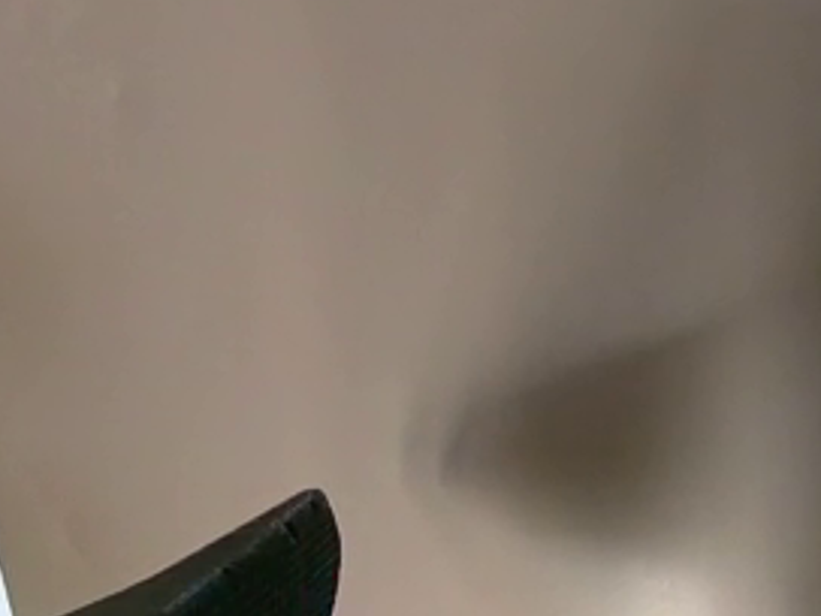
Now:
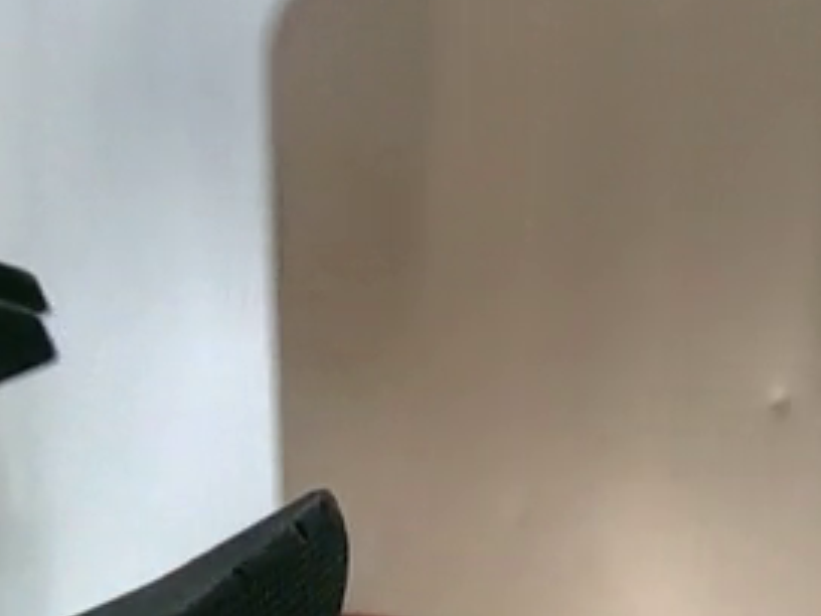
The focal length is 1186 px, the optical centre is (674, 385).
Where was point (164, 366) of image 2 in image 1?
out of view
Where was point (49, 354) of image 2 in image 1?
moved
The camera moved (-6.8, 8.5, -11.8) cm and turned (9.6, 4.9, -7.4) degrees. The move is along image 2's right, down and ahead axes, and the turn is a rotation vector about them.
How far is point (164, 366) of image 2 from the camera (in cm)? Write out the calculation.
Same point in image 1: out of view, so can't triangulate
Depth by eye ~ 46.7 cm
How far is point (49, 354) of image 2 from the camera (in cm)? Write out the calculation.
Same point in image 1: it moved, so can't triangulate
Depth by eye ~ 27.6 cm
